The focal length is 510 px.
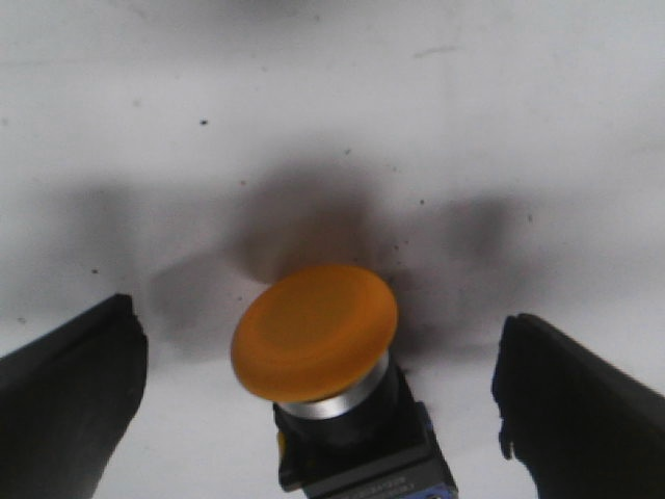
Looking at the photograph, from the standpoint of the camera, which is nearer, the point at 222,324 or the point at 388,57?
the point at 388,57

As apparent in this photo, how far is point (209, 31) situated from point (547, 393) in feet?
0.321

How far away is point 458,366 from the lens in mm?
152

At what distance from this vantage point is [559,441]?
0.092 metres

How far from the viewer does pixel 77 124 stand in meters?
0.110

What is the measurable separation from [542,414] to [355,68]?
0.080 meters

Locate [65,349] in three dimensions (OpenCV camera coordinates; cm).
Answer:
(-4.5, 2.1, 8.7)

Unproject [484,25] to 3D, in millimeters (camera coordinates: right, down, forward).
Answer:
(33, -44, 114)

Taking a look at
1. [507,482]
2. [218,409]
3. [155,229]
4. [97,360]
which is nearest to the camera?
[97,360]

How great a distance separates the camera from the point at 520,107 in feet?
0.401

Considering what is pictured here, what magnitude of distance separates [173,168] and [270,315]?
4.0 cm

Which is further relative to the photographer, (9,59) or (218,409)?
(218,409)

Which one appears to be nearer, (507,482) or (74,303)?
(74,303)

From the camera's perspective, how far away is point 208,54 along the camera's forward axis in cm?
10.8

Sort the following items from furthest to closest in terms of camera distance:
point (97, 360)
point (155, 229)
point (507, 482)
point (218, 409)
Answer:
point (507, 482) > point (218, 409) > point (155, 229) > point (97, 360)

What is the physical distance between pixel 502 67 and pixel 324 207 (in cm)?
5.2

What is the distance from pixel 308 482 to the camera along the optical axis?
4.82 inches

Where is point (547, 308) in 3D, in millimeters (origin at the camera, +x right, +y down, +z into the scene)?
(61, 24, 147)

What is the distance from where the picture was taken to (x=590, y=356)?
0.090 m

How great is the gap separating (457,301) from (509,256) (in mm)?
19

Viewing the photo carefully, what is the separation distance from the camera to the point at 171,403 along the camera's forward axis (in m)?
0.143

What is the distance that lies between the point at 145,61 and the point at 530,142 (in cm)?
9.1

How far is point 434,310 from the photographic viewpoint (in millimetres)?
143
